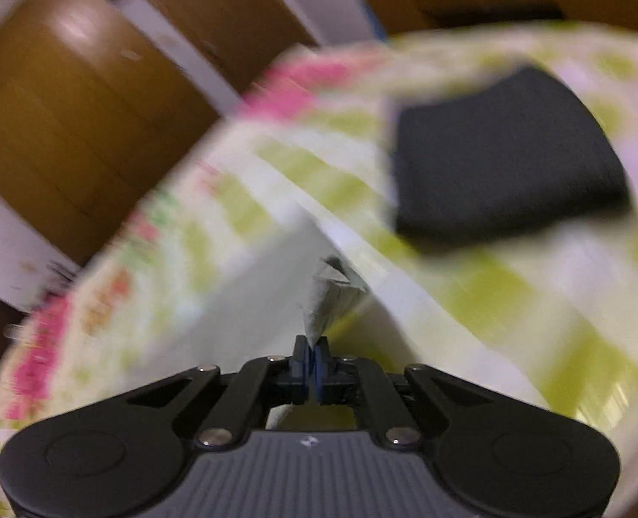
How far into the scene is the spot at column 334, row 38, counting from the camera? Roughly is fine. 237 cm
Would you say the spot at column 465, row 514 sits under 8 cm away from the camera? yes
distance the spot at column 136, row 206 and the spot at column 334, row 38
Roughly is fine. 222 cm
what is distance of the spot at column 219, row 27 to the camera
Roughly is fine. 210 cm
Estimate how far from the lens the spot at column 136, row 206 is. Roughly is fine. 210 cm
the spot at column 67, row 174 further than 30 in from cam yes
